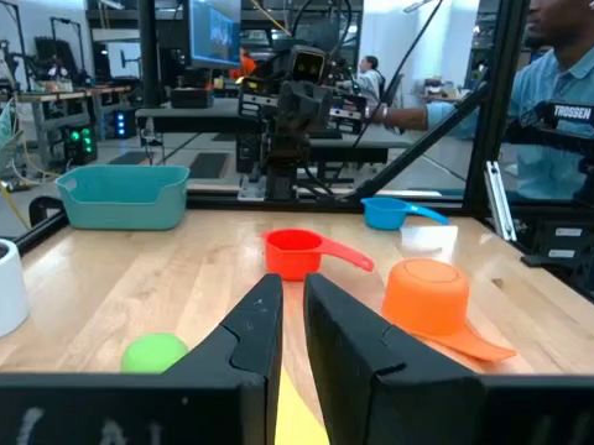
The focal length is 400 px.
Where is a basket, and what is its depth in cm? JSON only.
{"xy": [98, 192], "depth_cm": 73.9}
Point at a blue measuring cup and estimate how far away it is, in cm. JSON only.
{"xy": [386, 210], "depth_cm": 66.0}
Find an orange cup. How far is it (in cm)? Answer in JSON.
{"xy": [425, 303], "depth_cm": 37.1}
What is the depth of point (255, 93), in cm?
55.8
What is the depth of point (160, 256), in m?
0.564
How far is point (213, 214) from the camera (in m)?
0.744
